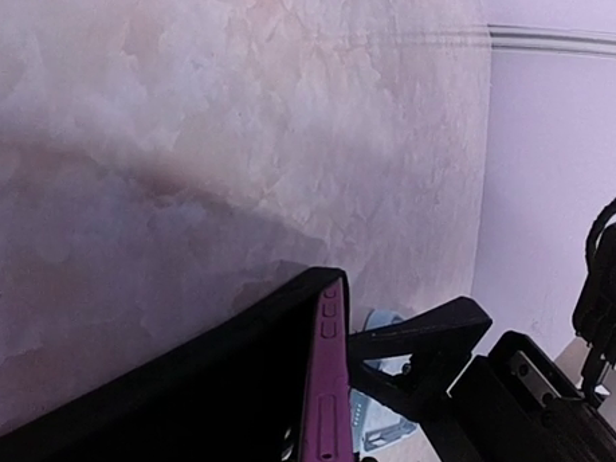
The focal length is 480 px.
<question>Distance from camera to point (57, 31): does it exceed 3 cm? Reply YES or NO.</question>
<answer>YES</answer>
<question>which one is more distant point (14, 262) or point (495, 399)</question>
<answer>point (495, 399)</answer>
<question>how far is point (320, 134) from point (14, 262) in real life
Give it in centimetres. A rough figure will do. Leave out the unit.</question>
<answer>11</answer>
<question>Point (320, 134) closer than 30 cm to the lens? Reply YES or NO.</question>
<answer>YES</answer>
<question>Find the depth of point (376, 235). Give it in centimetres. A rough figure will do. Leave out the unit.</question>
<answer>23</answer>
